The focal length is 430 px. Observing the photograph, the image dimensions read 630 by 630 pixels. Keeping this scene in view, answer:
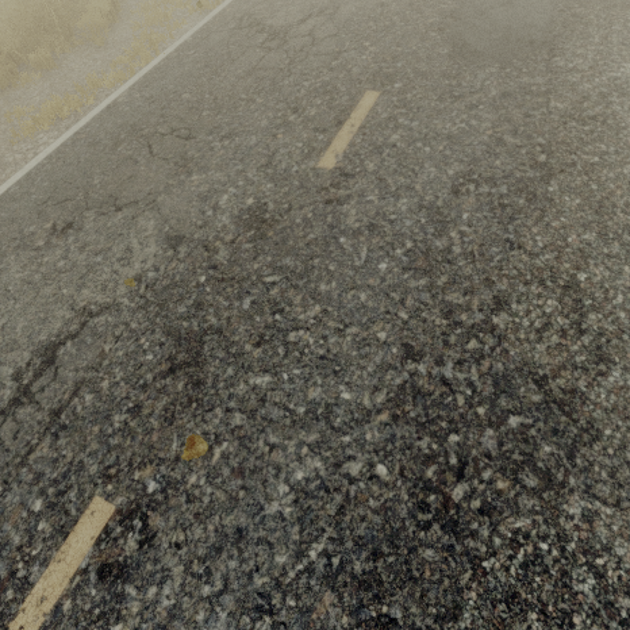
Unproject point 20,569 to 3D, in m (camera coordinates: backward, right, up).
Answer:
(-2.49, -1.74, -1.51)

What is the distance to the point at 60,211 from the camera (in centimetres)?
450

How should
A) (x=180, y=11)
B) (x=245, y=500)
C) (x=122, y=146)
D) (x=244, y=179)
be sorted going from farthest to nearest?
(x=180, y=11), (x=122, y=146), (x=244, y=179), (x=245, y=500)

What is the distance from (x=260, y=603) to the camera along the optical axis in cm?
233

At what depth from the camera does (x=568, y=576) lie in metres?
2.35

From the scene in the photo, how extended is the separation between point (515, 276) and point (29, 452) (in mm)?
3809

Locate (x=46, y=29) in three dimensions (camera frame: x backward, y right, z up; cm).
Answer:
(-723, -466, 495)

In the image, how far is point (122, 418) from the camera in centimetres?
300

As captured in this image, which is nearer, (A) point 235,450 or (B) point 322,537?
(B) point 322,537

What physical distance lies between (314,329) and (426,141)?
2.54 meters

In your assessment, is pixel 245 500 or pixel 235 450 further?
pixel 235 450

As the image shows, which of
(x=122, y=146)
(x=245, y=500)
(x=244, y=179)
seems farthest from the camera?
(x=122, y=146)

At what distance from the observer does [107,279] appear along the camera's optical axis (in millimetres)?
3805

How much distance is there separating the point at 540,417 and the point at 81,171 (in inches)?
205

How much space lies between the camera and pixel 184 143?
4.96m

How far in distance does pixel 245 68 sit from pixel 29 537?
5.86m

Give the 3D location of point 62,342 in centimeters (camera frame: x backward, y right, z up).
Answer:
(-344, -206, -23)

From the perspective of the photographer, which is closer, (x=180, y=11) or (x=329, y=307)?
(x=329, y=307)

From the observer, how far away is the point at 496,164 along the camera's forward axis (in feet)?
13.9

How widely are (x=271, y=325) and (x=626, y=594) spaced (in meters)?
2.58

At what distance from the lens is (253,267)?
12.2 feet

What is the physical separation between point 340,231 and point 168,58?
4809 millimetres

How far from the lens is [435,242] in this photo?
12.2 feet
